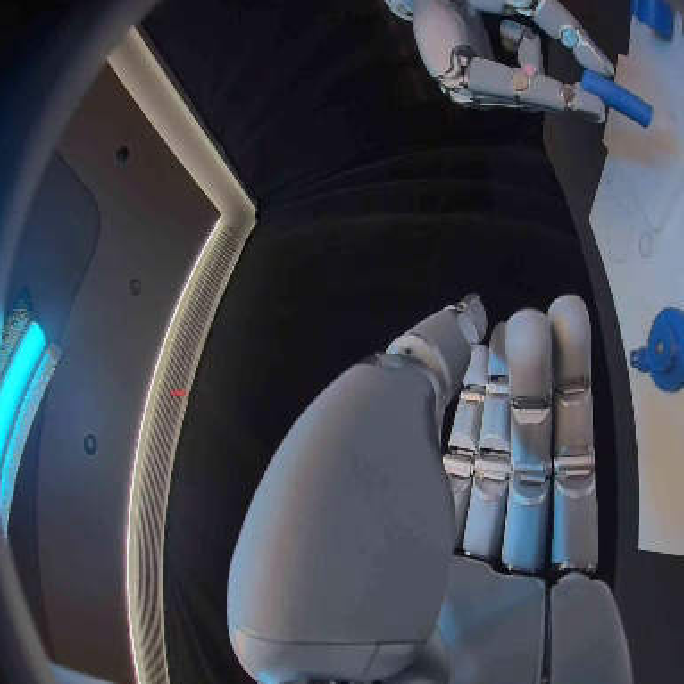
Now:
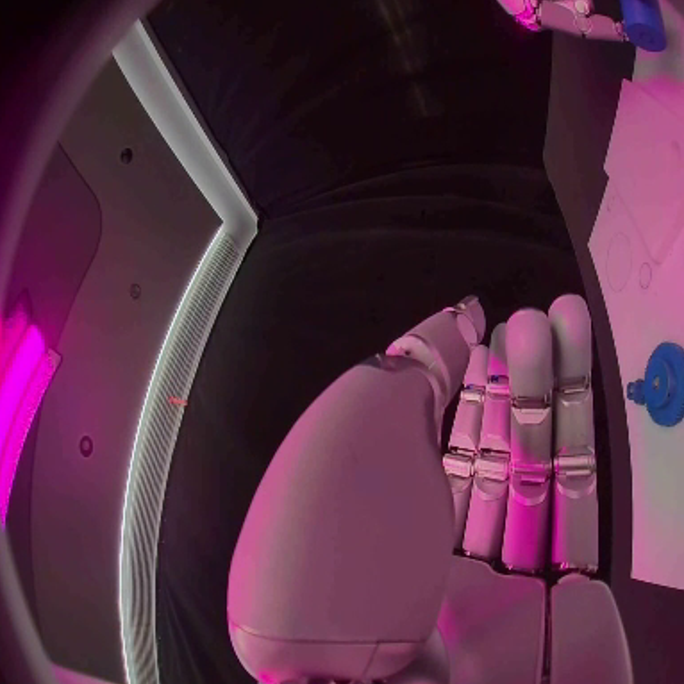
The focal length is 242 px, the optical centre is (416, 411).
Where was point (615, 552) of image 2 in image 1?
[621, 523]
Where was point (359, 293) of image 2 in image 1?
[360, 278]
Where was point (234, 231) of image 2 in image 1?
[233, 223]
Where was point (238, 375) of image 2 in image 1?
[241, 366]
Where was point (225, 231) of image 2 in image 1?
[224, 223]
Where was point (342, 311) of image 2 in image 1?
[343, 296]
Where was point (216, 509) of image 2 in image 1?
[223, 500]
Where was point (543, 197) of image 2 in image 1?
[543, 177]
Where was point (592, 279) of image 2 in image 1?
[593, 253]
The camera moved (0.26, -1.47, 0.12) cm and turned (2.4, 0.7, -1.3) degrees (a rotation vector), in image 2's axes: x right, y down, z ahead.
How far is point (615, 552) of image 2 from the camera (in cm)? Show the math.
Match in image 1: (621, 523)
Lens distortion: too large to triangulate
Depth: about 23.3 cm
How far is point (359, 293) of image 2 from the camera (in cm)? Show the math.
Match in image 1: (360, 278)
Lens distortion: too large to triangulate
Depth: about 89.3 cm
